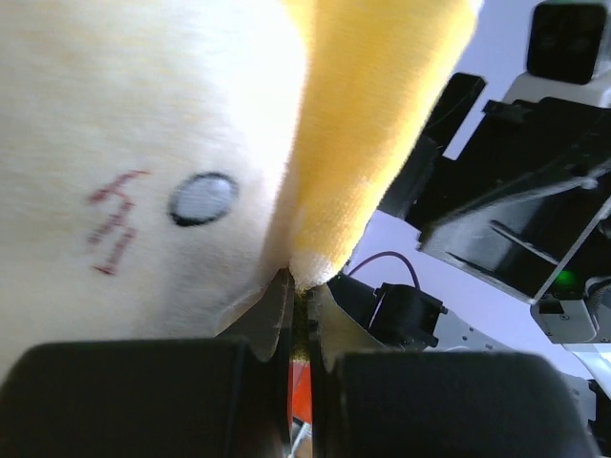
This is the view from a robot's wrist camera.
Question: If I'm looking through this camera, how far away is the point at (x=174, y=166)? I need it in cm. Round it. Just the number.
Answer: 9

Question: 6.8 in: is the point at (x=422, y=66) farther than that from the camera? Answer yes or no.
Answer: no

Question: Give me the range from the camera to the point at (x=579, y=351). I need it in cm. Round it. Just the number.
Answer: 31

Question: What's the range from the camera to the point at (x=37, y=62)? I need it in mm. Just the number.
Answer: 68

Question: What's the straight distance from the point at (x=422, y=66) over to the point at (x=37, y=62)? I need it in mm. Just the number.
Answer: 101

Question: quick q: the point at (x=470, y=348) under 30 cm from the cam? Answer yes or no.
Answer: no

